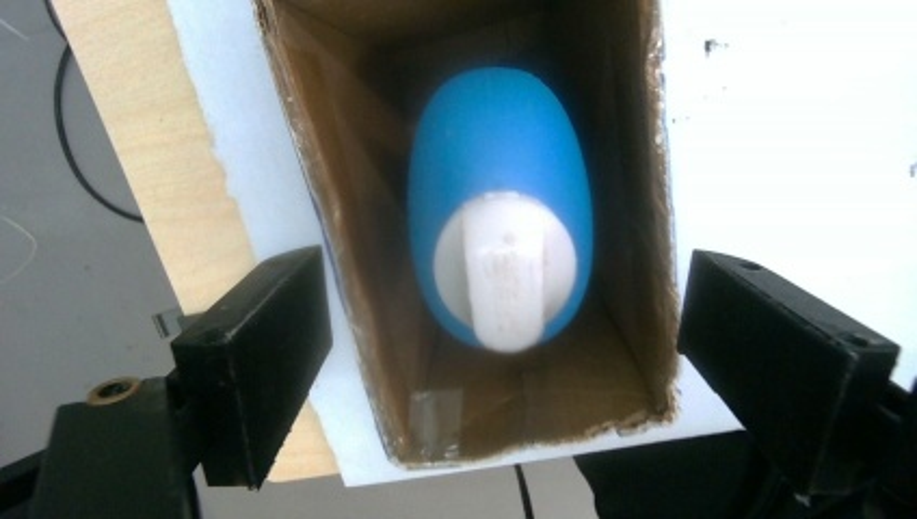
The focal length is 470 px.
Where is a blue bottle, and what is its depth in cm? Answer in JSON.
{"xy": [498, 182], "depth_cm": 11.8}
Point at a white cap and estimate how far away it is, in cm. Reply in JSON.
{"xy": [504, 258], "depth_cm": 9.9}
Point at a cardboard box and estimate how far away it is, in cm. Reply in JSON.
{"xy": [470, 405], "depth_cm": 17.9}
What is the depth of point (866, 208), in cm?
28.0
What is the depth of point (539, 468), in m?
1.129
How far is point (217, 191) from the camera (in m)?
0.326
